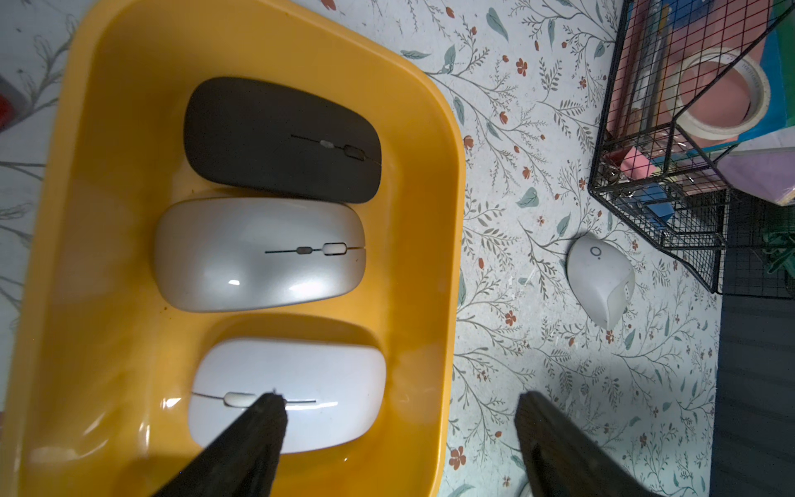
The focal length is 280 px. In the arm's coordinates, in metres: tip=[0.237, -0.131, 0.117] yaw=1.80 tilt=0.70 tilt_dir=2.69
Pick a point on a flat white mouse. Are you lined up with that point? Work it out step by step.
Flat white mouse: pixel (301, 378)
Going straight down, the gripper lands at: (334, 347)
Offset right in the picture: about -0.019 m
Offset up in the picture: about -0.013 m
Picture right, in the arm's axes = (cos(yaw), sin(yaw)) = (cos(1.80), sin(1.80)) = (-0.227, 0.974)
Picture up, in the arm's axes = (-sin(yaw), cos(yaw)) = (-0.974, -0.227)
Move = offset right * picture right + offset up * picture up = -0.019 * (-0.227, 0.974) + (-0.013) * (-0.974, -0.227) = (0.017, -0.016) m
Goal = tip + move = (0.237, -0.131) + (0.017, -0.016) = (0.254, -0.147) m
Length of the move = sqrt(0.017^2 + (-0.016)^2) = 0.023 m
Lined up (within 0.02 m)? 0.023 >= 0.02, so no
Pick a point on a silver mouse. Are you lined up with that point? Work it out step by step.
Silver mouse: pixel (258, 253)
Going straight down, the gripper lands at: (334, 347)
Offset right in the picture: about -0.042 m
Offset up in the picture: about 0.051 m
Picture right, in the arm's axes = (cos(yaw), sin(yaw)) = (cos(1.80), sin(1.80)) = (-0.227, 0.974)
Picture up, in the arm's axes = (-sin(yaw), cos(yaw)) = (-0.974, -0.227)
Move = offset right * picture right + offset up * picture up = -0.042 * (-0.227, 0.974) + 0.051 * (-0.974, -0.227) = (-0.040, -0.052) m
Goal = tip + move = (0.237, -0.131) + (-0.040, -0.052) = (0.197, -0.183) m
Length of the move = sqrt((-0.040)^2 + (-0.052)^2) = 0.066 m
Lined up (within 0.02 m)? 0.066 >= 0.02, so no
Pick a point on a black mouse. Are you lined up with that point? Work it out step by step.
Black mouse: pixel (279, 137)
Going straight down, the gripper lands at: (334, 347)
Offset right in the picture: about -0.033 m
Offset up in the picture: about 0.110 m
Picture right, in the arm's axes = (cos(yaw), sin(yaw)) = (cos(1.80), sin(1.80)) = (-0.227, 0.974)
Picture up, in the arm's axes = (-sin(yaw), cos(yaw)) = (-0.974, -0.227)
Move = offset right * picture right + offset up * picture up = -0.033 * (-0.227, 0.974) + 0.110 * (-0.974, -0.227) = (-0.100, -0.057) m
Goal = tip + move = (0.237, -0.131) + (-0.100, -0.057) = (0.137, -0.188) m
Length of the move = sqrt((-0.100)^2 + (-0.057)^2) = 0.115 m
Lined up (within 0.02 m)? 0.115 >= 0.02, so no
